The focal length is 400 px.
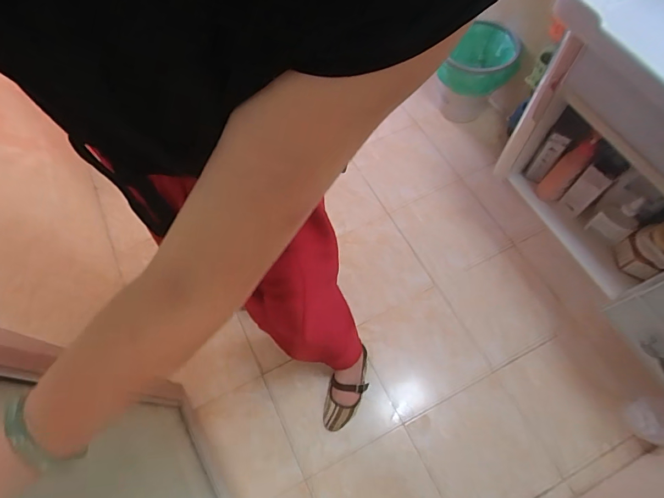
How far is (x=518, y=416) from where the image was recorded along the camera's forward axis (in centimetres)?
109.9

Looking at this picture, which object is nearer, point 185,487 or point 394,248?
point 185,487

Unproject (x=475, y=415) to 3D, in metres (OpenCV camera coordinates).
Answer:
(0.387, 0.451, 1.095)

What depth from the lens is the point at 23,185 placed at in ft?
3.389

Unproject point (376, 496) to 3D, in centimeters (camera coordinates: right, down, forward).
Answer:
(11.4, 63.0, 103.2)

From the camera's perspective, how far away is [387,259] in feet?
4.391

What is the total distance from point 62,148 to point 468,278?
1.415 meters

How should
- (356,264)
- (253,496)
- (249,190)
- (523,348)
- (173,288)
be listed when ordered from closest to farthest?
1. (249,190)
2. (173,288)
3. (253,496)
4. (523,348)
5. (356,264)

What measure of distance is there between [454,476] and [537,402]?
303 millimetres

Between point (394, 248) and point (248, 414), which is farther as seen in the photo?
point (394, 248)

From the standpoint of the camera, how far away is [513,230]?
1.329 m

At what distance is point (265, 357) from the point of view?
47.50 inches

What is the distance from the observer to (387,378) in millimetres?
1180

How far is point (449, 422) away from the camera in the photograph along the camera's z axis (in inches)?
43.10

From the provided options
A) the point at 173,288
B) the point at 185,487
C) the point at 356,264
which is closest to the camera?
the point at 173,288

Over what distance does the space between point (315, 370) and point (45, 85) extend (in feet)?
3.144

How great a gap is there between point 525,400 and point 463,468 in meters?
0.252

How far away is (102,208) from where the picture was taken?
1.466 meters

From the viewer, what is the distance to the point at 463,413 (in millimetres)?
1100

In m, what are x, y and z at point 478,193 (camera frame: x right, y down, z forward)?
(0.524, -0.199, 1.447)

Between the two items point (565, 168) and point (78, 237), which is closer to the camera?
point (565, 168)

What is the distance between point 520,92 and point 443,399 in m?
1.013

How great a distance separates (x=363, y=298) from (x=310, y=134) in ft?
3.617
